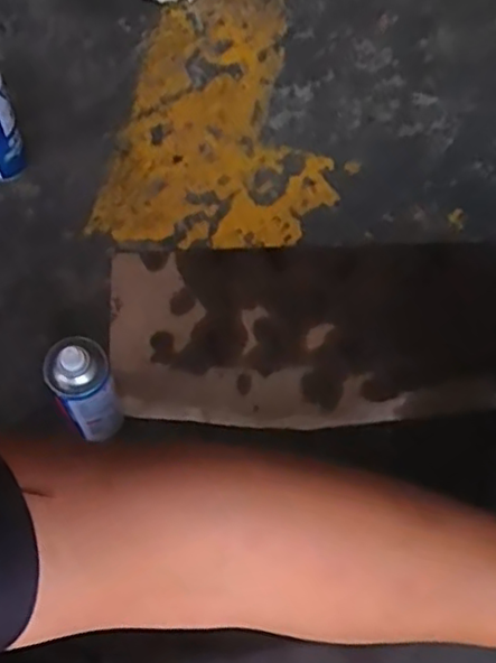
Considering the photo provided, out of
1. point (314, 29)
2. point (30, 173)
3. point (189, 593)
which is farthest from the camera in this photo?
point (314, 29)

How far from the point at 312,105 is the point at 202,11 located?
0.784ft

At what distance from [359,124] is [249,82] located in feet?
0.554

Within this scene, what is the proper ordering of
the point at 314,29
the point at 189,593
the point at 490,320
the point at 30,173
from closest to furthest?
the point at 189,593 → the point at 490,320 → the point at 30,173 → the point at 314,29

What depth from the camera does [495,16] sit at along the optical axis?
3.987ft

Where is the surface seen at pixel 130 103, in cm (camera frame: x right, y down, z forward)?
(-16.9, -32.1, 104.5)

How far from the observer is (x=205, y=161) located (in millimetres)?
1005

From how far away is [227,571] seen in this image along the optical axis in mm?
278

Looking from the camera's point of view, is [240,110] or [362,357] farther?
[240,110]

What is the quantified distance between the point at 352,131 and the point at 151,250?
0.327 metres

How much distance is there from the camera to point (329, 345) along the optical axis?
0.900 meters

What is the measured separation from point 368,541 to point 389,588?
2.4cm

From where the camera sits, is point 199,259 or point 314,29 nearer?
point 199,259

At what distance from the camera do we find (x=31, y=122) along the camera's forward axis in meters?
1.004

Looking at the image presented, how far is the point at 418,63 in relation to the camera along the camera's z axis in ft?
3.569

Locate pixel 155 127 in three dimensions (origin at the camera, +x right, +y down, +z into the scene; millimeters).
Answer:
(-131, -280, 1019)

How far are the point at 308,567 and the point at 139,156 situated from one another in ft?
2.653

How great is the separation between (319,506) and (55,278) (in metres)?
0.709

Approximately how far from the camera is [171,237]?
956 mm

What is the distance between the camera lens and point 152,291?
0.918m

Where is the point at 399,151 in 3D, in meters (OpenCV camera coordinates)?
(0.200, -0.241, 1.037)

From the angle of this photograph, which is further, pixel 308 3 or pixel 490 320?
pixel 308 3

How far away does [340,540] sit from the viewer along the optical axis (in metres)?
0.288
